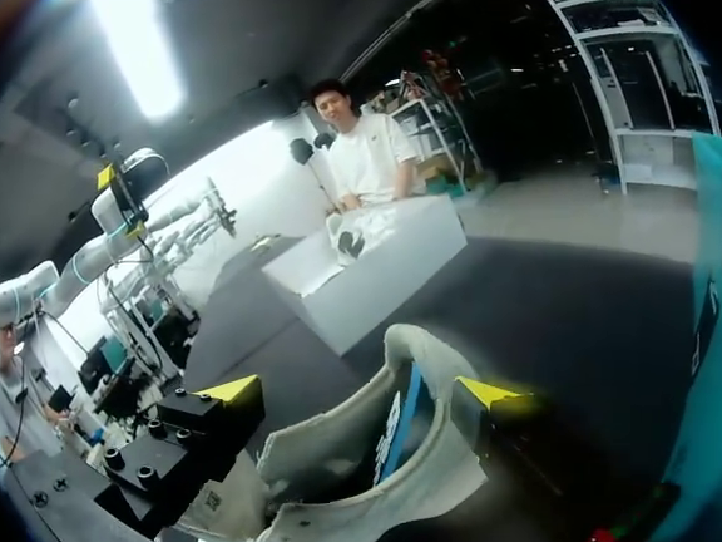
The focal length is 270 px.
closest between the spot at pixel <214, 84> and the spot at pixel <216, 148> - the spot at pixel <214, 84>
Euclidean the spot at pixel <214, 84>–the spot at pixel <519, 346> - 4.62 m
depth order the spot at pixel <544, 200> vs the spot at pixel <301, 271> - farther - the spot at pixel <544, 200>
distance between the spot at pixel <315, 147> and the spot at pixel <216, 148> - 1.80 m
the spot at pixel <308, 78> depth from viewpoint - 4.00 m
